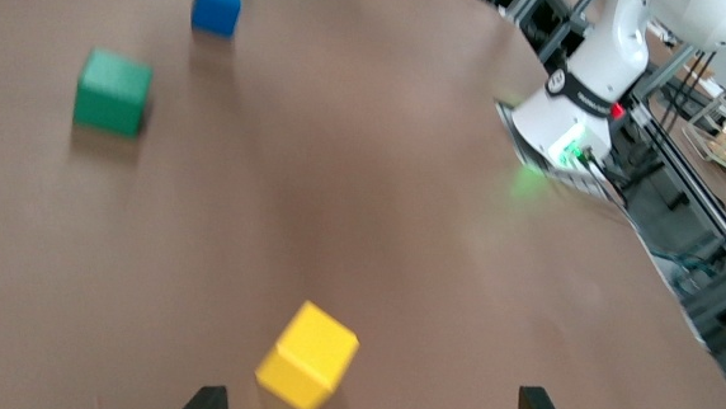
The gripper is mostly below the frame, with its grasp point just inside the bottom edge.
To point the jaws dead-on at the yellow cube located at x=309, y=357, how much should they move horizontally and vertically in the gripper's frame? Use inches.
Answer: Left 2.4 inches, then down 2.4 inches
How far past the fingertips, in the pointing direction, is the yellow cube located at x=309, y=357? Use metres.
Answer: 0.187 metres
